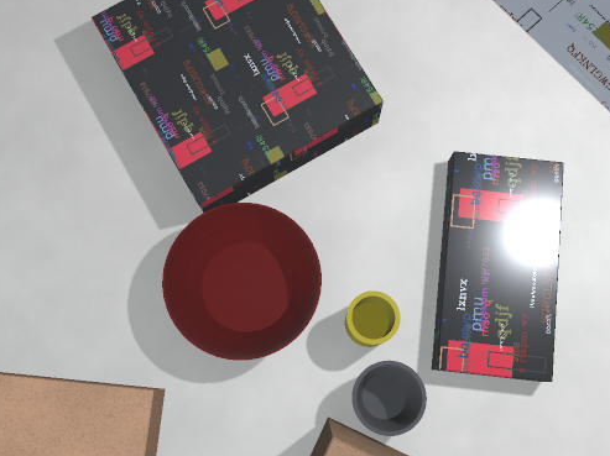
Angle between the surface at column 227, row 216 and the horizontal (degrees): 65 degrees
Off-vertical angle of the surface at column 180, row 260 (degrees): 26 degrees
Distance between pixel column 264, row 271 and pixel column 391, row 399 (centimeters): 13.2 centimetres
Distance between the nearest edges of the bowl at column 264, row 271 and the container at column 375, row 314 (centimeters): 2.1 centimetres
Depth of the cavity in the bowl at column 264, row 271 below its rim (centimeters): 3.6 centimetres
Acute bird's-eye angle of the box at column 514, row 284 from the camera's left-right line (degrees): 84 degrees
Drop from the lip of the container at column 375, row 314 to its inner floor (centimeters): 4.0 centimetres
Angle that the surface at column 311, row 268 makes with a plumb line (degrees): 25 degrees
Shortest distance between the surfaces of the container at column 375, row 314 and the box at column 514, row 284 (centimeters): 3.0 centimetres
